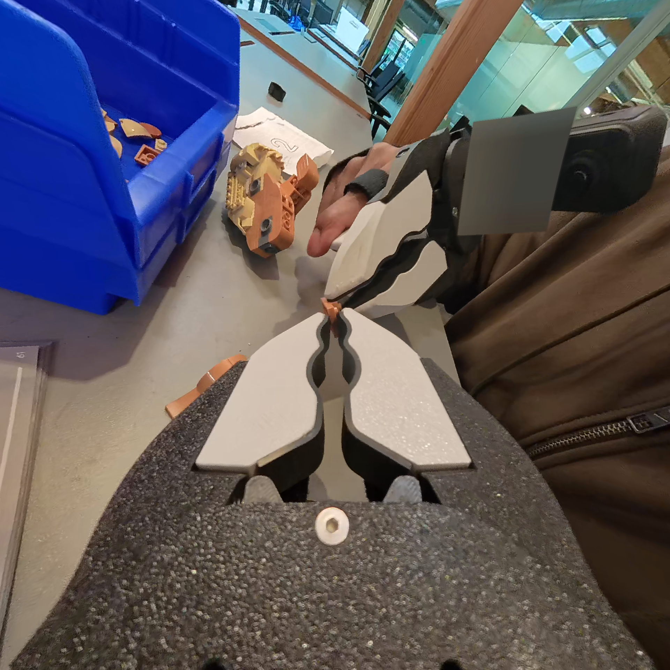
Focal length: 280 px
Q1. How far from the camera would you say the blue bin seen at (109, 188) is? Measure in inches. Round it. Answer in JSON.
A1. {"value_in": 4}

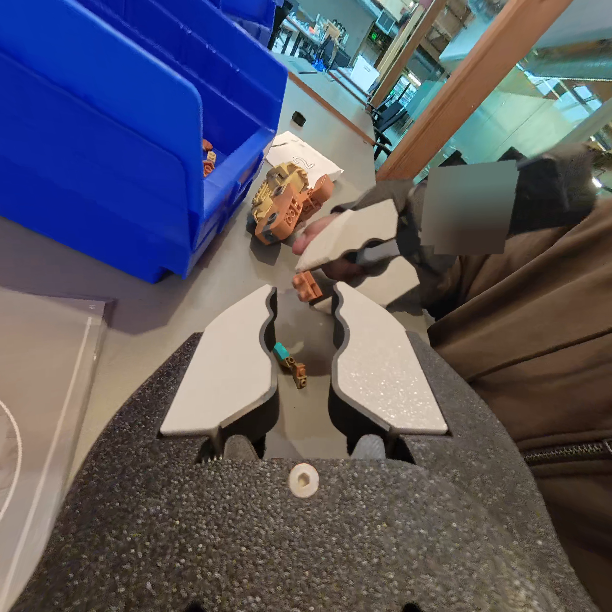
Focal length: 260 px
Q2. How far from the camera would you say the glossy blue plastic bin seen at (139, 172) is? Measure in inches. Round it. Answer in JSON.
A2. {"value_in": 5}

